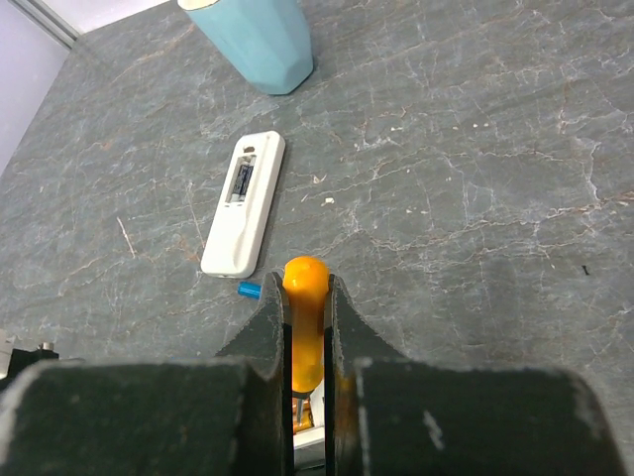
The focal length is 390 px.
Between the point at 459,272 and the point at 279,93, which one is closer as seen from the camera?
the point at 459,272

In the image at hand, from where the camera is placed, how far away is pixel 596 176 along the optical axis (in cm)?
22.3

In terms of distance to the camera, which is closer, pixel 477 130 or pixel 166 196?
pixel 477 130

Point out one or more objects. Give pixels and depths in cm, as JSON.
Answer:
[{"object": "orange cylindrical battery", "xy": [305, 279], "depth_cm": 12.1}]

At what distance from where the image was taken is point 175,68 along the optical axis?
494mm

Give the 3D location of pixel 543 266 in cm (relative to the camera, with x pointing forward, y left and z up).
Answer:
(21.7, -12.9, -1.6)

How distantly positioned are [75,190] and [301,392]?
462 mm

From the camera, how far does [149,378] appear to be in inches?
1.31

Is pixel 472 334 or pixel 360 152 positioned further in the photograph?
pixel 360 152

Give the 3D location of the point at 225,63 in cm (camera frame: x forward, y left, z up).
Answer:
(44.6, 10.4, 20.2)

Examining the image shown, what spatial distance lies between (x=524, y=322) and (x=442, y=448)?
0.21m

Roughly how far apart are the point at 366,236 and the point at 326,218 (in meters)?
0.04

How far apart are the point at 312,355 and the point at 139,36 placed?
0.63 m

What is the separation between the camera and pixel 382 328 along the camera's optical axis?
244 millimetres

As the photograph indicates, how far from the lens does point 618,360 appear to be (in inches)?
7.33

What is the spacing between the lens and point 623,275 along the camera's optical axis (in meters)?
0.20

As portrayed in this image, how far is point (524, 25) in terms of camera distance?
0.29 meters

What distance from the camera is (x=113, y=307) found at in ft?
1.20
